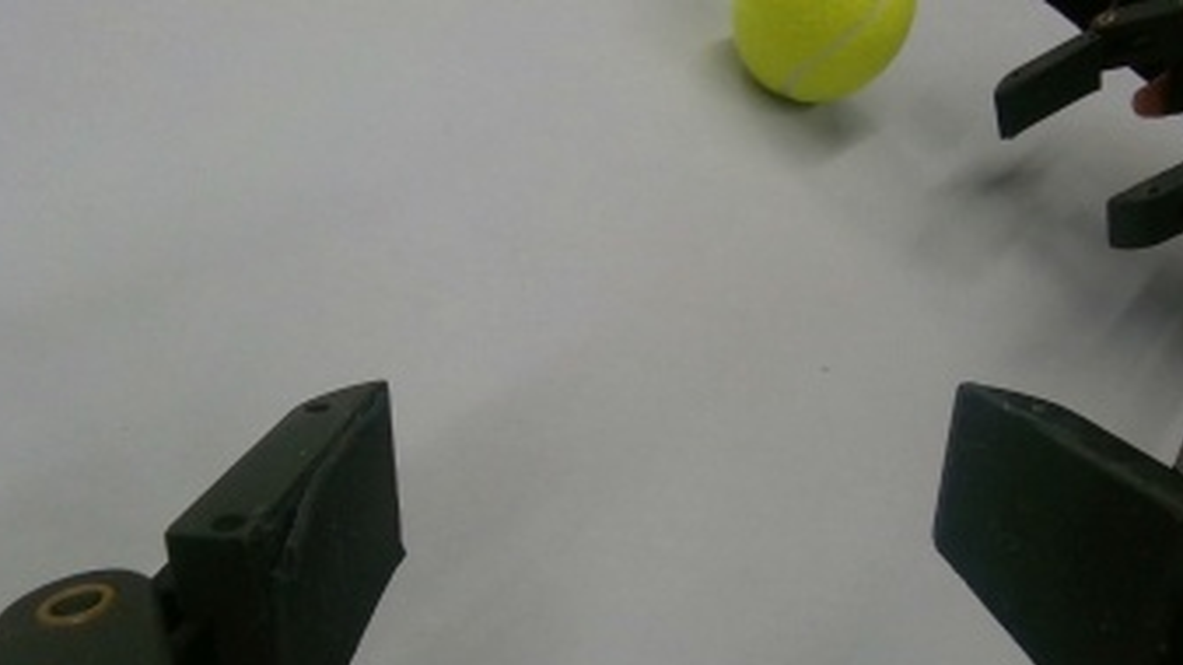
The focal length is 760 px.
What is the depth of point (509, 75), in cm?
26.0
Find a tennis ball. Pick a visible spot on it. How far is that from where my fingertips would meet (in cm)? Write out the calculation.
Where the fingertips would meet: pixel (659, 434), depth ≈ 11.2 cm
Tennis ball: pixel (817, 43), depth ≈ 26.7 cm
Forward = object depth - fingertip depth = 26.7 - 11.2 = 15.5 cm
Right of the fingertips ≈ 7.0 cm
Down from the fingertips ≈ -13.5 cm
Straight-line distance = √(forward² + right² + down²) = √(15.5² + 7.0² + (-13.5)²) = 21.7 cm
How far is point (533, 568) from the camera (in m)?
0.178
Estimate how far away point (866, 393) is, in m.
0.242
